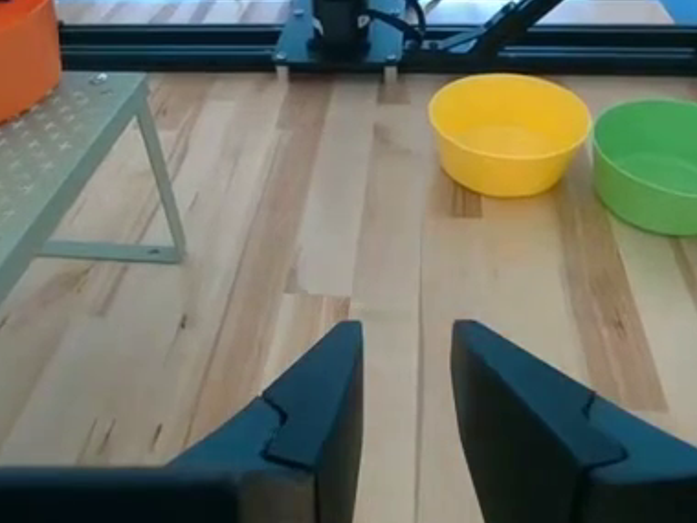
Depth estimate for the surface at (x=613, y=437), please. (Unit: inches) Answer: 2.5 inches
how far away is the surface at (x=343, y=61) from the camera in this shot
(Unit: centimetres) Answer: 57.0 centimetres
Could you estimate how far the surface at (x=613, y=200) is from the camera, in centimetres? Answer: 41.7 centimetres
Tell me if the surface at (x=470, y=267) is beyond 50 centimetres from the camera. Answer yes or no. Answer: no
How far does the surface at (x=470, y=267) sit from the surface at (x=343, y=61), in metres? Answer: 0.275 metres
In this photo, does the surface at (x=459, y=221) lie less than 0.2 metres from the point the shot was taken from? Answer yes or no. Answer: no
